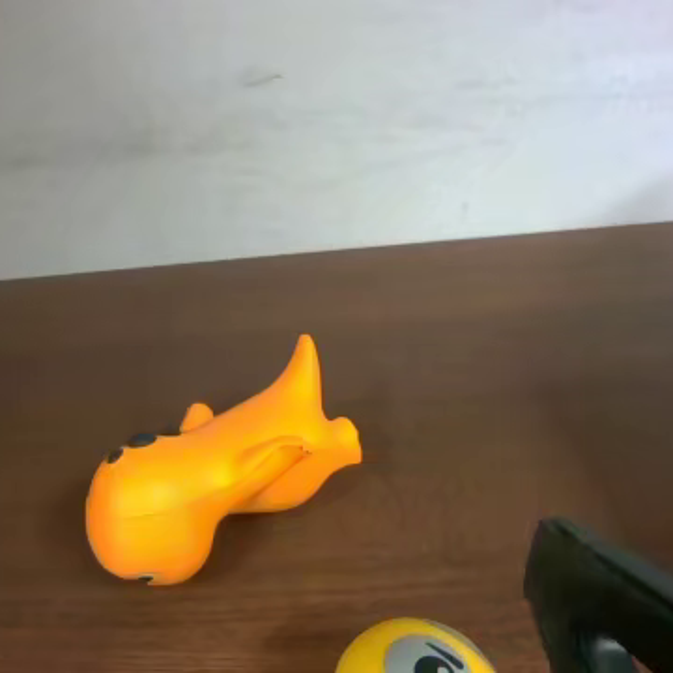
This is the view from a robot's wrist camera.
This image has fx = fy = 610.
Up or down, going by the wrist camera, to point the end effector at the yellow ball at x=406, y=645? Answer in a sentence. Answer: Camera frame says down.
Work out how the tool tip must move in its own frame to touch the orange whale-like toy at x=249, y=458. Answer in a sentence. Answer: Move the gripper 2 mm right, 102 mm down and 158 mm forward.
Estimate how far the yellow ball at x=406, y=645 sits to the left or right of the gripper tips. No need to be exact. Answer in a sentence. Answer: It comes to 52 mm right.
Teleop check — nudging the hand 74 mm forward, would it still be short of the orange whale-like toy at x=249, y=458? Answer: yes
